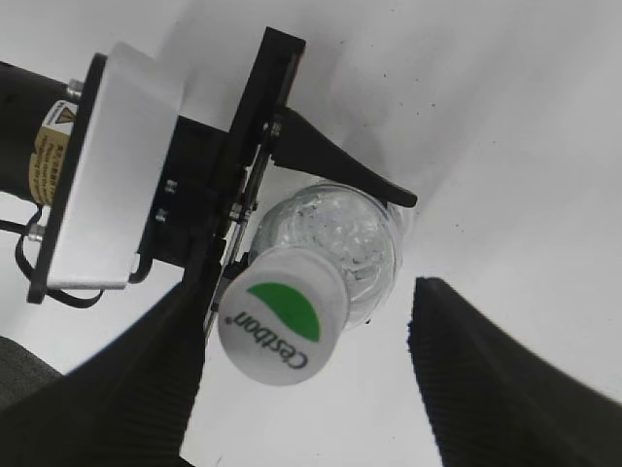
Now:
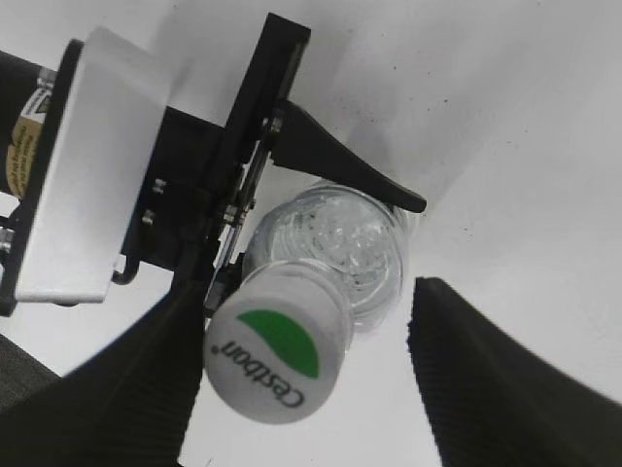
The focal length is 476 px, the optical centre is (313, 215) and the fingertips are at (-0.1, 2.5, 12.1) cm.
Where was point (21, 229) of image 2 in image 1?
[53, 222]
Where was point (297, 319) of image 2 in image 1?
[301, 290]
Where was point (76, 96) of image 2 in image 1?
[101, 104]
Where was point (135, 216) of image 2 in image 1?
[151, 213]
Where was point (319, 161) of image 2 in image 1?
[316, 162]
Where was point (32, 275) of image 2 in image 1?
[63, 264]
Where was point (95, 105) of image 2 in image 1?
[118, 113]
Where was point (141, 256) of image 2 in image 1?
[154, 254]
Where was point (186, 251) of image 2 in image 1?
[195, 247]
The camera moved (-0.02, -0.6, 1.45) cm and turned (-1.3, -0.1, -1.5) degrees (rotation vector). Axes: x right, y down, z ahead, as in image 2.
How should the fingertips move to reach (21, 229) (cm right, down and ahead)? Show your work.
In image 1: (53, 222)
Lens distortion: small
Corrected for the turn = (53, 222) rotated by (1.3, 0.1, 1.5) degrees = (54, 204)
Disparity in x = 54 − 21 = 33 px
Pixels from centre = 54 − 313 = -259 px
Depth = (focal length × move right − pixels from centre × move ahead) ÷ disparity = (476 × (-0.02) − (-259) × 1.45) ÷ 33 = (-9.52 − (-375.55)) ÷ 33 = 366.03 ÷ 33 = 11.1 cm
Right of the camera = (x − centre x) × depth ÷ focal length = (21 − 313) × 11.1 ÷ 476 = -6.8 cm
Down from the camera = (y − centre y) × depth ÷ focal length = (229 − 215) × 11.1 ÷ 476 = 0.3 cm
Offset = (right, down, depth) − fingertips = (-6.8, 0.3, 11.1) − (-0.1, 2.5, 12.1) = (-6.7, -2.2, -1.0) cm
If I closed now, would that point be between the fingertips? no
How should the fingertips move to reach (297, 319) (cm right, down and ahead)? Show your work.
In image 1: (301, 290)
Lens distortion: small
Corrected for the turn = (301, 290) rotated by (1.3, 0.1, 1.5) degrees = (300, 279)
Disparity in y = 279 − 319 = -40 px
Pixels from centre = 279 − 215 = 64 px
Depth = (focal length × move down − pixels from centre × move ahead) ÷ disparity = (476 × (-0.6) − 64 × 1.45) ÷ (-40) = (-285.6 − 92.8) ÷ (-40) = -378.4 ÷ (-40) = 9.5 cm
Right of the camera = (x − centre x) × depth ÷ focal length = (297 − 313) × 9.5 ÷ 476 = -0.3 cm
Down from the camera = (y − centre y) × depth ÷ focal length = (319 − 215) × 9.5 ÷ 476 = 2.1 cm
Offset = (right, down, depth) − fingertips = (-0.3, 2.1, 9.5) − (-0.1, 2.5, 12.1) = (-0.2, -0.4, -2.6) cm
If I closed now, would that point be between the fingertips? maybe
